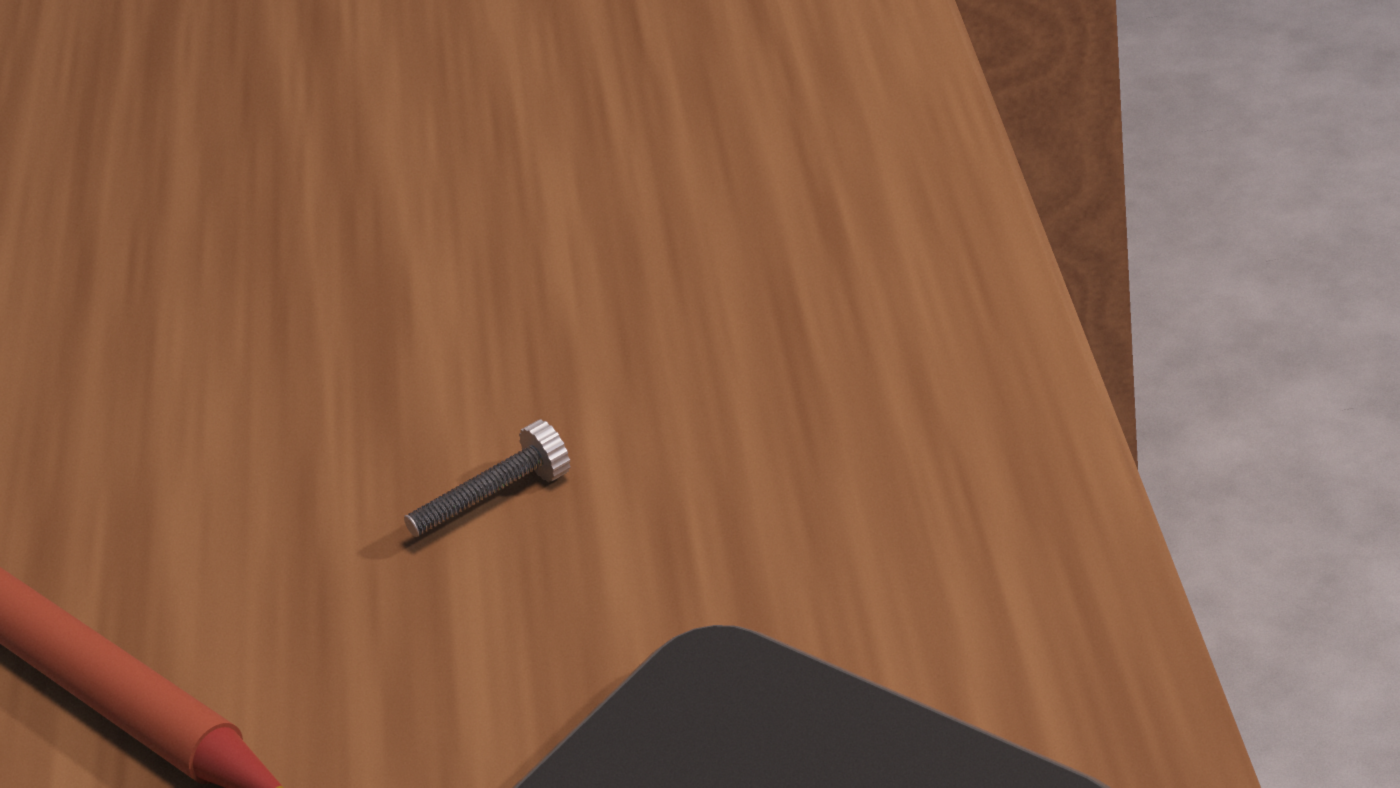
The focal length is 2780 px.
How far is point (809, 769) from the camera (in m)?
0.374
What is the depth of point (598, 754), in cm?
38.2
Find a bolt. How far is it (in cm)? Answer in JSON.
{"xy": [532, 457], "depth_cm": 43.9}
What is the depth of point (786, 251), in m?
0.485
